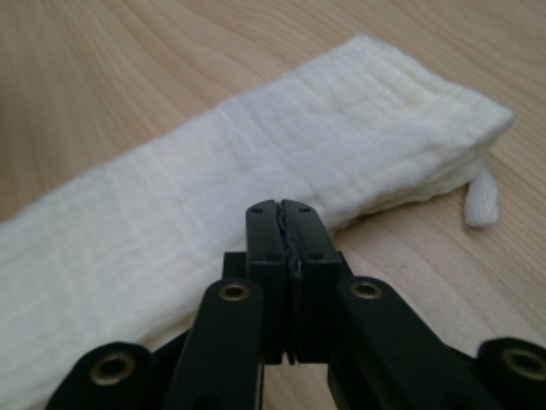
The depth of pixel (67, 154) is 0.15 metres.
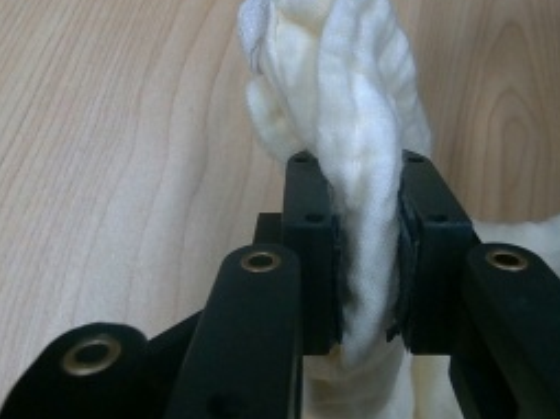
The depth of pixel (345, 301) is 0.09 metres.
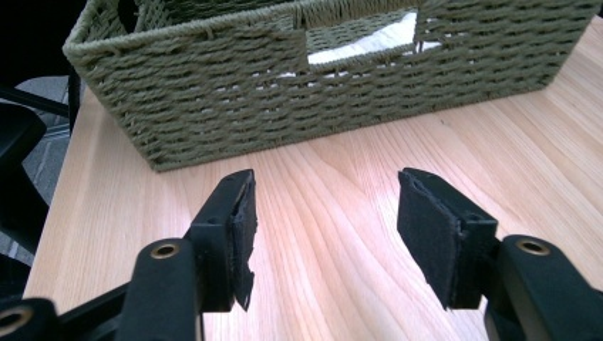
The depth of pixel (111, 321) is 0.06 metres.
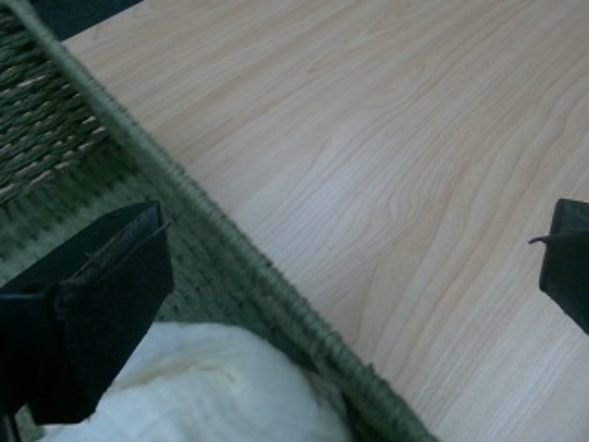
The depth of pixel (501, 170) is 0.29 metres.
